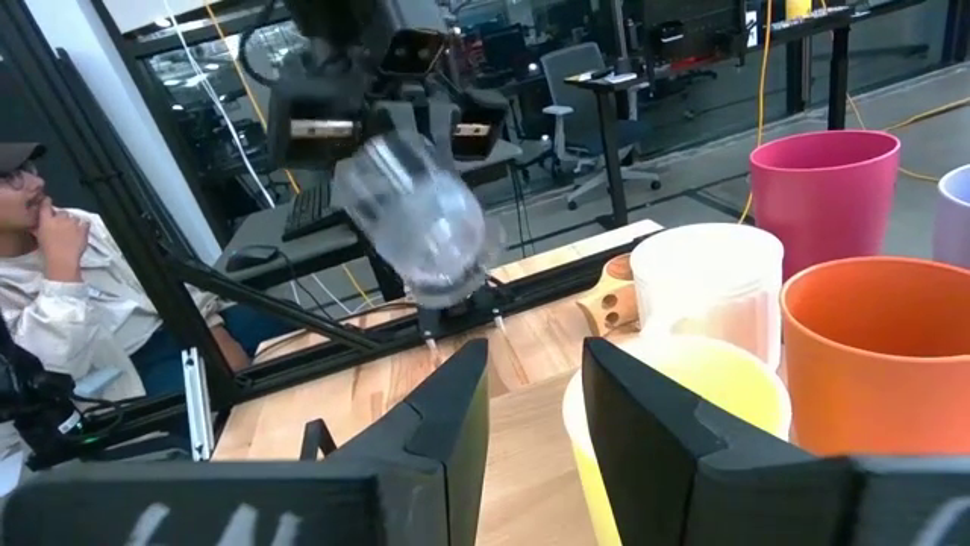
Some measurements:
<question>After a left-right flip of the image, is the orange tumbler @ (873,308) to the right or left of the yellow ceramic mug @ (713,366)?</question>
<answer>Left.</answer>
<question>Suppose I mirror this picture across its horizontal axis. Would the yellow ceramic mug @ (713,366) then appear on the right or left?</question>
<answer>Right.</answer>
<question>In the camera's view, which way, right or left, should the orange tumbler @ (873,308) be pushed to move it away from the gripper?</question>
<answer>Right.</answer>
